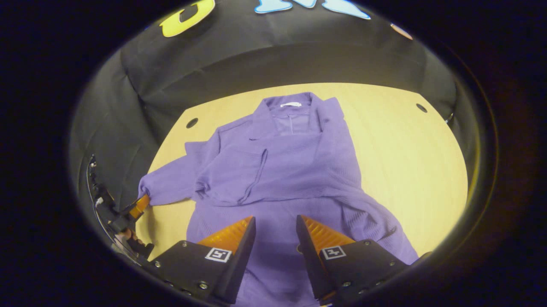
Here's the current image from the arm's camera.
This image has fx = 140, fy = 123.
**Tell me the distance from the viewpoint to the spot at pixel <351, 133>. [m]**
0.251

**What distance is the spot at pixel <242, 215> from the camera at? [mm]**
192

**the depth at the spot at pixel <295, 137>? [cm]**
25.1

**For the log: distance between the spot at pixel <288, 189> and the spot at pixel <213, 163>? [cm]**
16.0

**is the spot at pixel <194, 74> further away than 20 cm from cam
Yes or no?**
yes

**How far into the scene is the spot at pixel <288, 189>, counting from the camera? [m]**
0.197

